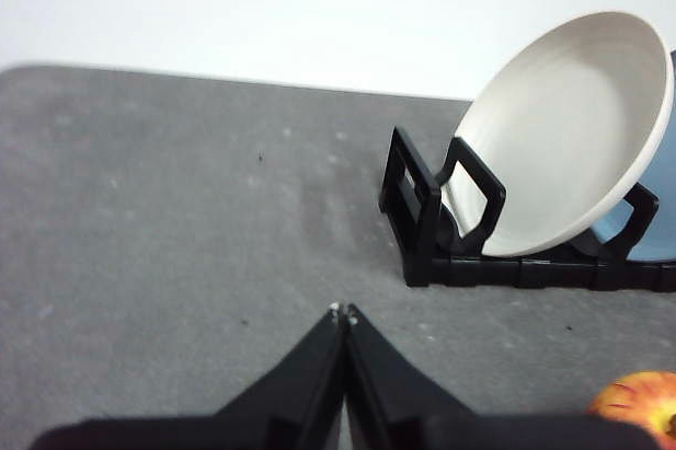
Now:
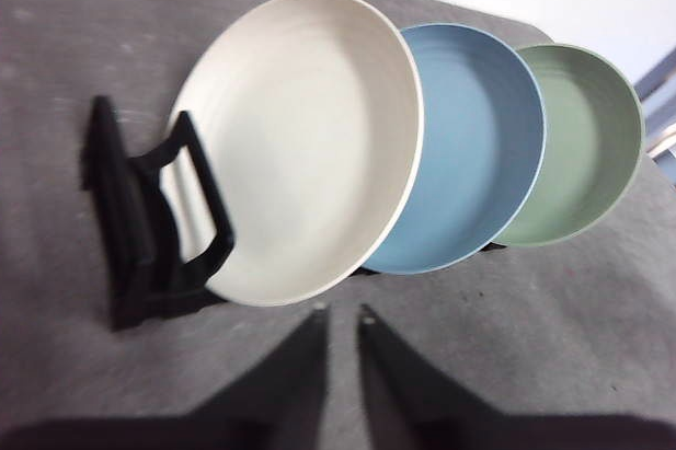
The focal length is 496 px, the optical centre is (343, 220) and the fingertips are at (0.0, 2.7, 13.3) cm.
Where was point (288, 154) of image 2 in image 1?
[548, 153]
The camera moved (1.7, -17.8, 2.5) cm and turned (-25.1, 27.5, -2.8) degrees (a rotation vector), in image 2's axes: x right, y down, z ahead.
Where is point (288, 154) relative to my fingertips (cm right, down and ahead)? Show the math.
Match in image 1: (548, 153)
Lens distortion: small
With the camera's turn undone = (548, 153) rotated by (25.1, -27.5, 2.8) degrees = (317, -81)
Disparity in y = -81 − 154 = -235 px
Pixels from centre = -81 − 220 = -301 px
Depth = (focal length × move down − pixels from centre × move ahead) / disparity = (496 × (-17.8) − (-301) × 2.5) / (-235) = (-8828.8 − (-752.5)) / (-235) = -8076.3 / (-235) = 34.4 cm
Right of the camera = (x − centre x) × depth / focal length = (288 − 343) × 34.4 / 496 = -3.8 cm
Down from the camera = (y − centre y) × depth / focal length = (154 − 220) × 34.4 / 496 = -4.6 cm
Offset = (right, down, depth) − fingertips = (-3.8, -4.6, 34.4) − (0.0, 2.7, 13.3) = (-3.8, -7.3, 21.1) cm
Would closing now pinch that exact spot? no
